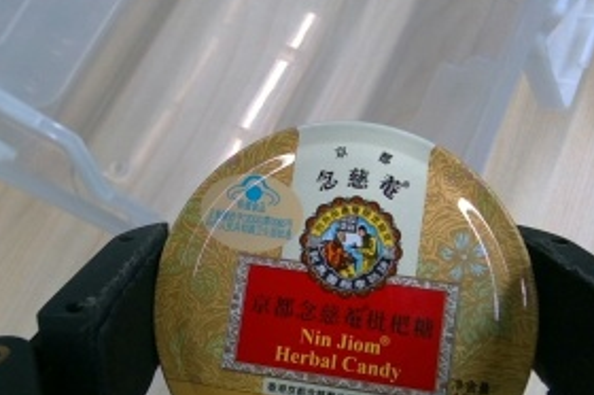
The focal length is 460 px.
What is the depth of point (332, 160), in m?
0.079
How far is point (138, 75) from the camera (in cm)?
26.4
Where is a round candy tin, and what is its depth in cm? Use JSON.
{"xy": [346, 317], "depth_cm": 7.7}
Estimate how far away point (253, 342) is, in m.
0.078
